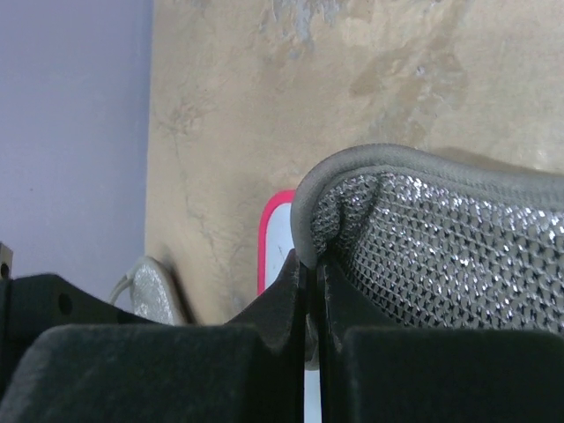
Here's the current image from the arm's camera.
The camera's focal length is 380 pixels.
Q1. How far does the camera sit from the spot at (70, 76)? Roughly is fine.
A1. 346 mm

Q2. What is the distance between the camera and the spot at (33, 122)? Roughly is fine.
A2. 344 mm

Q3. Less than 100 mm from the camera: is that where the spot at (317, 155) is? Yes or no?
A3. no

Q4. How far does the spot at (540, 212) lie from the point of view of this shot? Roughly is fine.
A4. 91 mm

